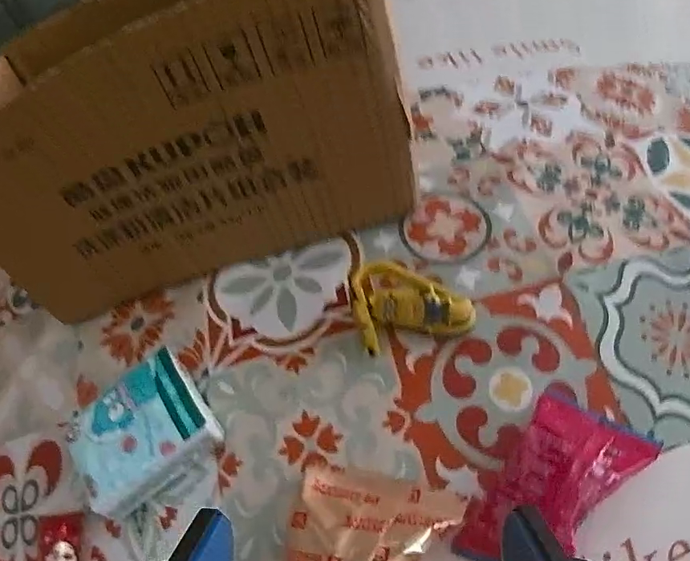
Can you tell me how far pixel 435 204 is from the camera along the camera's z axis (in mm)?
278

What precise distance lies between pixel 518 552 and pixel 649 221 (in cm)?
22.6

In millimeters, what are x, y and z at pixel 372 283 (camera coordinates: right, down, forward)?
(14, 2, 251)

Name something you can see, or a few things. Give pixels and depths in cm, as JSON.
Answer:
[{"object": "patterned tablecloth", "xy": [679, 315], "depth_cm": 20.8}, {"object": "pink packet", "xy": [567, 476], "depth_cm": 15.2}, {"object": "red snack bar", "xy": [62, 560], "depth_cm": 18.3}, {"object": "open cardboard box", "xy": [198, 147], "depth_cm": 20.8}, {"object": "light blue tissue pack", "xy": [142, 448], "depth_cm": 19.6}, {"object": "yellow soft toy", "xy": [415, 307], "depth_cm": 21.7}]

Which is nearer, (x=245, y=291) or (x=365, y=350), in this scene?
(x=365, y=350)

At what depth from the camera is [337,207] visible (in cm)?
25.5

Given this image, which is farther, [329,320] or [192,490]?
[329,320]

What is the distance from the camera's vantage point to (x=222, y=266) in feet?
0.903

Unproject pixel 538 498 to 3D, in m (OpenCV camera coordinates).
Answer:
(0.069, 0.075, 0.152)

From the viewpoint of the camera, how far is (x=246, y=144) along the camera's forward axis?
0.699ft

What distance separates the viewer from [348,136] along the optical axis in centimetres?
21.9

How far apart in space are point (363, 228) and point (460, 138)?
0.319 feet

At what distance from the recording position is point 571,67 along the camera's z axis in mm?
348

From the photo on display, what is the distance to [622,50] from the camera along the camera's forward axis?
360 millimetres

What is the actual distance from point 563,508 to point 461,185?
192mm

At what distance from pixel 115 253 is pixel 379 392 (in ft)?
0.514

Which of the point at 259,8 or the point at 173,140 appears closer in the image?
the point at 259,8

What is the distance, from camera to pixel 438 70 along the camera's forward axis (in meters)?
0.368
